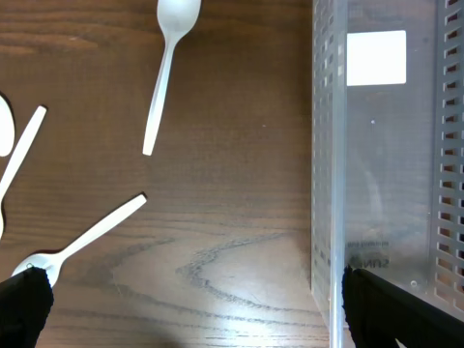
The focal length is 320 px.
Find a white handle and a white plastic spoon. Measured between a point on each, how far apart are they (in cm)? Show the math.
White handle: pixel (133, 204), depth ~ 29.6 cm
White plastic spoon: pixel (49, 261), depth ~ 30.4 cm
Gap across the image ~ 10.1 cm
Depth gap = 30.4 - 29.6 = 0.8 cm
Total distance = sqrt(gap across the image**2 + depth gap**2) = sqrt(10.1**2 + 0.8**2) = 10.1 cm
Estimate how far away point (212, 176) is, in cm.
29.0
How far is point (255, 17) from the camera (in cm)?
27.8
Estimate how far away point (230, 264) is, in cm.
29.3
